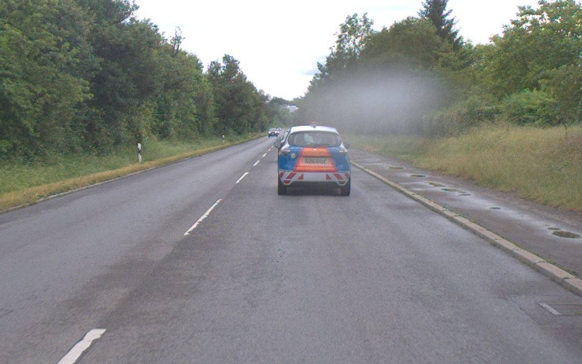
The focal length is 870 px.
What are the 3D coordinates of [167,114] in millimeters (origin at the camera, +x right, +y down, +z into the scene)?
(-9271, -4827, 65536)

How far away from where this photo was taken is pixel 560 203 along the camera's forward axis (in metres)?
15.4

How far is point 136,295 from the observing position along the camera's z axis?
8131 mm

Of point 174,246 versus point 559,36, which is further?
point 559,36

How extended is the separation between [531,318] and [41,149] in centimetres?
2910

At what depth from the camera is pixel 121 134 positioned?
158 feet

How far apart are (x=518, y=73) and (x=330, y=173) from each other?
37.5 m

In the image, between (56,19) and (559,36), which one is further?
(559,36)

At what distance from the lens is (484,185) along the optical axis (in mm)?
21350

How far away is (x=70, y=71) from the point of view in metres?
37.8

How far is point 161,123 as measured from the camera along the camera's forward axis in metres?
65.1

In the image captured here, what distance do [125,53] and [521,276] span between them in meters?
36.9

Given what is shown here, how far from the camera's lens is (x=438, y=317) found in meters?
7.24

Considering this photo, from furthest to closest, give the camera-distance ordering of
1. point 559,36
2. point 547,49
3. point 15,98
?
point 547,49 > point 559,36 > point 15,98

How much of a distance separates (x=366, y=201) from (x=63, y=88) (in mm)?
16950

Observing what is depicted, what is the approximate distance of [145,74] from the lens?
4489cm

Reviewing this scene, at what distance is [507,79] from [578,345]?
47559mm

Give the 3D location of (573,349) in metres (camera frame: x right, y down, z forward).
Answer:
(2.00, 1.13, 6.23)

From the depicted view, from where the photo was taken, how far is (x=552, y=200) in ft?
52.4

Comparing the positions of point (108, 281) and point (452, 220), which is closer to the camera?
point (108, 281)

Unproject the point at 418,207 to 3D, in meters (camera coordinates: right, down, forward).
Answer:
(2.51, 0.48, 17.19)

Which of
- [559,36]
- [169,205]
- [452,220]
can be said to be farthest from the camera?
[559,36]

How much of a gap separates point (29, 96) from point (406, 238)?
20766 millimetres
